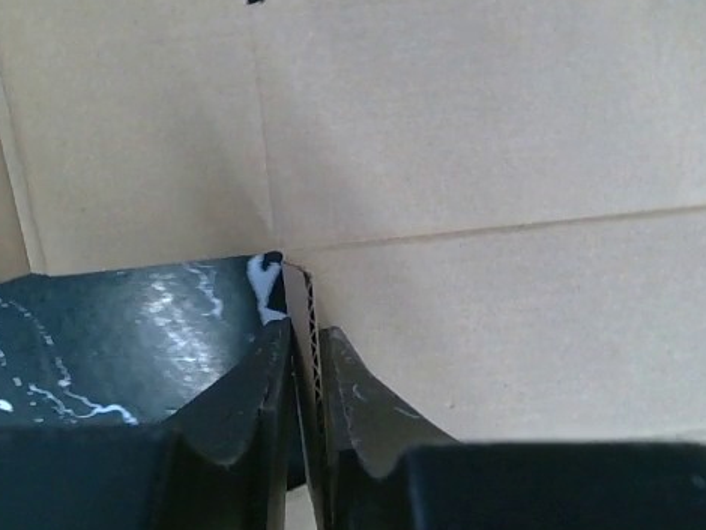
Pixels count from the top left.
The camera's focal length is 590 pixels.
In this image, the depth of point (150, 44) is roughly 6 inches.
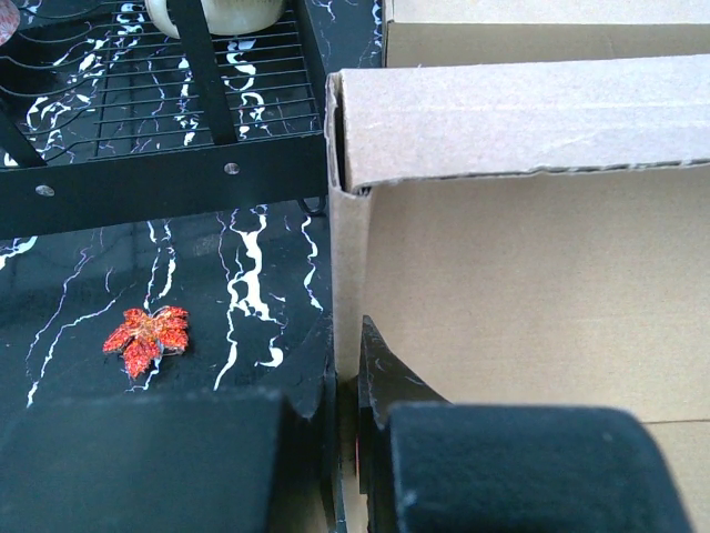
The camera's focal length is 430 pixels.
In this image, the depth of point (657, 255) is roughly 6 inches.
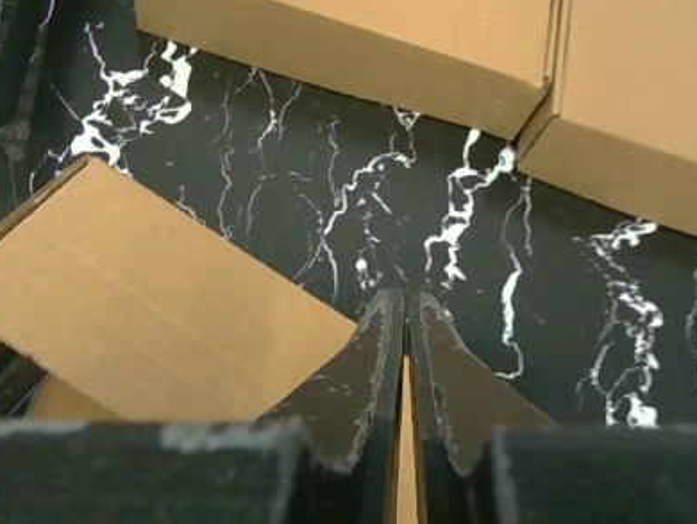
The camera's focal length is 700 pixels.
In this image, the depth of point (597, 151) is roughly 17 inches.
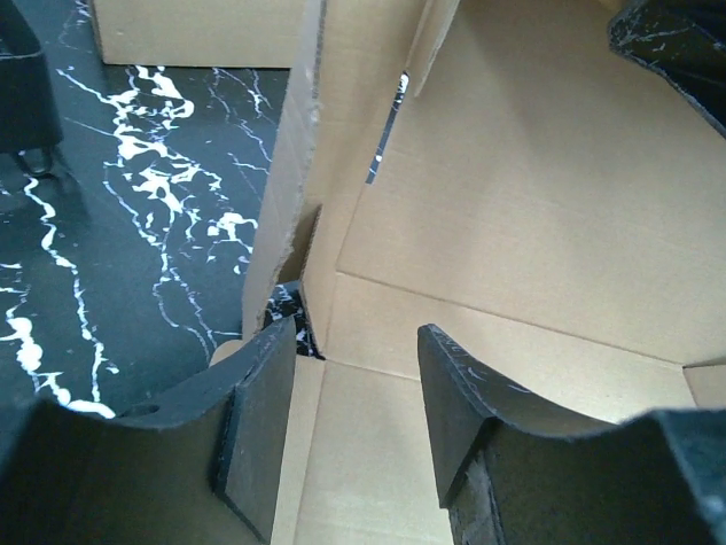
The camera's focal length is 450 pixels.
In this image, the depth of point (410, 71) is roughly 8 inches.
